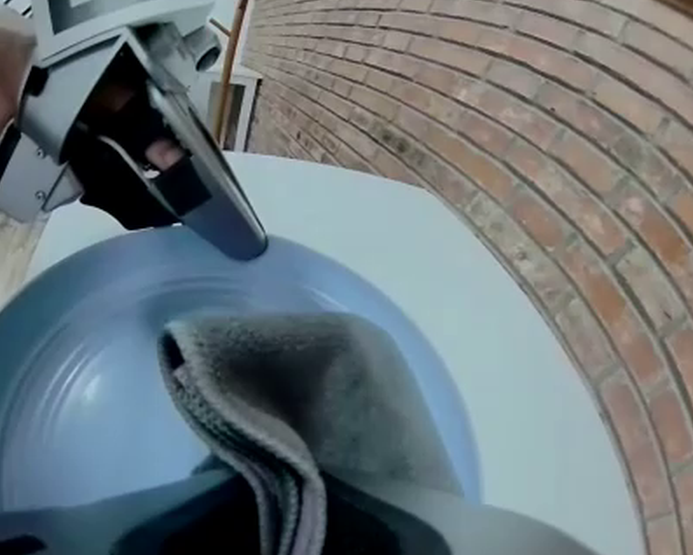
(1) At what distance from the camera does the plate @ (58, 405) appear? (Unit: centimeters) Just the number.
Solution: 7.4
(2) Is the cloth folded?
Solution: Yes, it is folded.
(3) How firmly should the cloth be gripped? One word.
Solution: Gently
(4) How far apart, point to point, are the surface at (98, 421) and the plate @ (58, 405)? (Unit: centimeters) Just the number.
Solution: 2.6
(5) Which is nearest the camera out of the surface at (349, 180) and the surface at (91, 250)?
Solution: surface at (91, 250)
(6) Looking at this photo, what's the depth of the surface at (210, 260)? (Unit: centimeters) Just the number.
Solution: 15.1
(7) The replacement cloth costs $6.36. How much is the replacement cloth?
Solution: The replacement cloth costs $6.36.
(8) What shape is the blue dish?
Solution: Round
